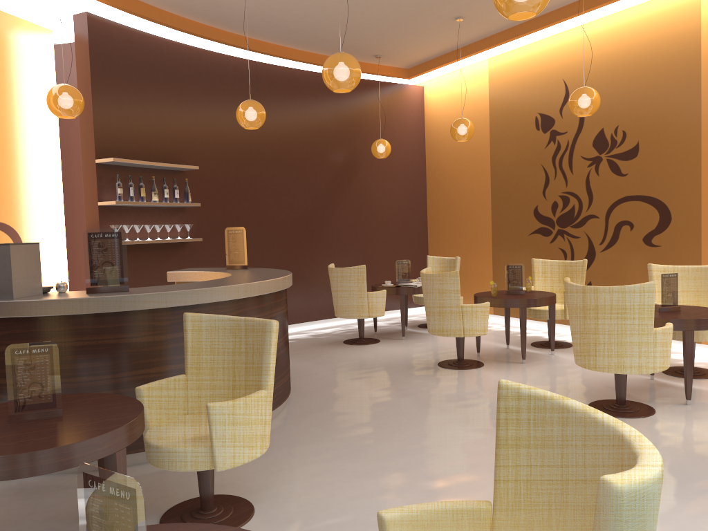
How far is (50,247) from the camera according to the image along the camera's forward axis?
6.83 meters

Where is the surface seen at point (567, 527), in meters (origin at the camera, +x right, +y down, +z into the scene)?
(0.54, 0.66, 1.55)

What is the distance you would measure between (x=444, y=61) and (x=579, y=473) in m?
8.43

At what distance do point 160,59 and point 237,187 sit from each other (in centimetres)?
184

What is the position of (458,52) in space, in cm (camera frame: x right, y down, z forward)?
(151, -308, 885)

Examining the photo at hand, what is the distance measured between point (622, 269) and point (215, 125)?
5.36 metres

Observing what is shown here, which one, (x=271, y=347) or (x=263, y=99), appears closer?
(x=271, y=347)

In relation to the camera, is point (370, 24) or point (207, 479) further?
point (370, 24)

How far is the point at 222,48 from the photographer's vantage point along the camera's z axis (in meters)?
8.05

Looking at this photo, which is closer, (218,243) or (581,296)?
(581,296)

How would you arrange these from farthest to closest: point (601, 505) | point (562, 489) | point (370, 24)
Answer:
point (370, 24) > point (562, 489) > point (601, 505)

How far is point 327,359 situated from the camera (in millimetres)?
6886

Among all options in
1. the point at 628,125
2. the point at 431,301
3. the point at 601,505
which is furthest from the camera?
the point at 628,125

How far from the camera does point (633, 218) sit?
23.4 feet

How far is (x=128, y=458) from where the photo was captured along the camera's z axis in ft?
12.8

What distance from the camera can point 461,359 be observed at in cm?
638

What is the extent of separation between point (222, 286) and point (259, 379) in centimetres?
105

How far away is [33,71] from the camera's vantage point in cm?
663

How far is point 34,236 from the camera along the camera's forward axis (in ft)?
21.7

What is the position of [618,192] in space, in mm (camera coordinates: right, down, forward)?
(3142, -867, 7284)

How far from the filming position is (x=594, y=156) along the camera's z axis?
753 centimetres

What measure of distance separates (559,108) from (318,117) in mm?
3407

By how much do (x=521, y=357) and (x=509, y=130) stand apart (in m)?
3.57
